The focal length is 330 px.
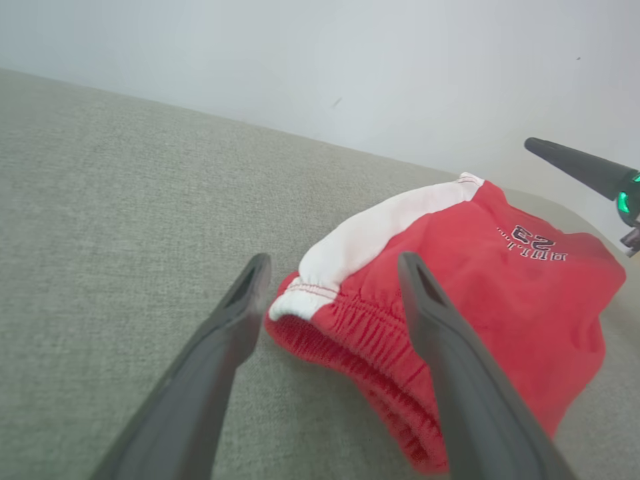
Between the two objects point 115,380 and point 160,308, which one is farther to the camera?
point 160,308

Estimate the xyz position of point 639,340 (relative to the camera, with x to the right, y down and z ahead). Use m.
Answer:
(0.311, 0.097, 0.288)

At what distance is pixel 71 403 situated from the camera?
0.328ft

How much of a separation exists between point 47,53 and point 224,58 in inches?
7.68

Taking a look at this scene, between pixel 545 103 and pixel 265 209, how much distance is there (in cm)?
62.9

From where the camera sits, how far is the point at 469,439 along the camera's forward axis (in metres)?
0.057

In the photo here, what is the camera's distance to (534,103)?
57.8 cm

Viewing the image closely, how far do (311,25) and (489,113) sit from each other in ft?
1.146

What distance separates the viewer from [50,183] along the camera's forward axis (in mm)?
162

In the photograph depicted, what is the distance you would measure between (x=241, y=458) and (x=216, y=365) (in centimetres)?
6.1

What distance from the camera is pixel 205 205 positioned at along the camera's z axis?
0.623 ft

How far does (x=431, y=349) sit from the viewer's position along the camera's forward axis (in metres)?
0.078

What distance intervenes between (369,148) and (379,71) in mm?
119

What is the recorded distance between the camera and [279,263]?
0.577ft

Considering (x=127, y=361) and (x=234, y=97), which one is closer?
(x=127, y=361)

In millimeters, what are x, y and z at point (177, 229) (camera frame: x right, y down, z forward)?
(-72, -5, 168)

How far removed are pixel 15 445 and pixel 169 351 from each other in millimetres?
49

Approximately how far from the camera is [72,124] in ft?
0.676

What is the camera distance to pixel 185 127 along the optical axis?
25.6cm

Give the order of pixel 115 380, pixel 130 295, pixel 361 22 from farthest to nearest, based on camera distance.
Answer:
pixel 361 22
pixel 130 295
pixel 115 380

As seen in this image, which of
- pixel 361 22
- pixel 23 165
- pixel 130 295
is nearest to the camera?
pixel 130 295

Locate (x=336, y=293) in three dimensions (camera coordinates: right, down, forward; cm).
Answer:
(0.8, 2.3, 14.1)

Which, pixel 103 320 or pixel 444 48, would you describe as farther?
pixel 444 48
